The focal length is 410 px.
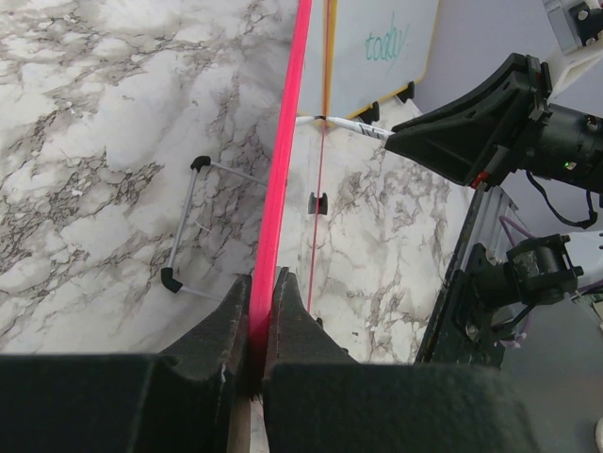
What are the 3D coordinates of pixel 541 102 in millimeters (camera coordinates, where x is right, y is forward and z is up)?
(175, 304, 91)

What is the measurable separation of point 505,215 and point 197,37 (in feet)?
2.232

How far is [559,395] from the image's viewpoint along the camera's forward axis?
689 millimetres

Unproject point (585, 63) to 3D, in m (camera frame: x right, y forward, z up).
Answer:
(0.198, 0.291, 0.113)

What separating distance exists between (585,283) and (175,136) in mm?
536

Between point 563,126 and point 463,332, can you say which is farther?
point 463,332

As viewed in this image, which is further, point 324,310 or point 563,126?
point 324,310

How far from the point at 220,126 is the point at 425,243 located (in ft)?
1.186

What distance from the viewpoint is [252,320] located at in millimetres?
103

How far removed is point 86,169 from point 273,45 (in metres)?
0.366

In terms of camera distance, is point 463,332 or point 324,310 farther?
point 463,332

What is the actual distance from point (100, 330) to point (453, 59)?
0.751m

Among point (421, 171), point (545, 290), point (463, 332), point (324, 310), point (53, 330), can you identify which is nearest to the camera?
point (53, 330)

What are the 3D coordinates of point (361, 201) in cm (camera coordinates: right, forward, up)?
(8.4, 58.8, 3.6)

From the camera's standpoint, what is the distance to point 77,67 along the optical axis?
393 millimetres

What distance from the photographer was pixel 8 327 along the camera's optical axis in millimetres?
279

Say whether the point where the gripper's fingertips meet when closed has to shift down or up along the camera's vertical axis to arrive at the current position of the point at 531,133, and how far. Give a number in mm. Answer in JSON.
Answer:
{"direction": "up", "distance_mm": 91}

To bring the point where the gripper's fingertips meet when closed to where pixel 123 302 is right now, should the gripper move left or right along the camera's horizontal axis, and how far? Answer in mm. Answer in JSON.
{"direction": "left", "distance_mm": 135}

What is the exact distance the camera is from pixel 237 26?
1.891 feet

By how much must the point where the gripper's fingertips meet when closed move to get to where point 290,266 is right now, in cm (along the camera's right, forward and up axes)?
(0.1, 30.9, -2.4)

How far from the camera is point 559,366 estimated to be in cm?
72.8

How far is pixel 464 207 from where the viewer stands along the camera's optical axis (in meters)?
0.767

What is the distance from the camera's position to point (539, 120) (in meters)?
0.304

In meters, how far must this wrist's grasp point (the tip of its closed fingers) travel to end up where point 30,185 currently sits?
0.280

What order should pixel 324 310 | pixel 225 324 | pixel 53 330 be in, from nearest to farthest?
1. pixel 225 324
2. pixel 53 330
3. pixel 324 310

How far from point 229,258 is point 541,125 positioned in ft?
0.954

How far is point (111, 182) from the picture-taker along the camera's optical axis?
0.368 meters
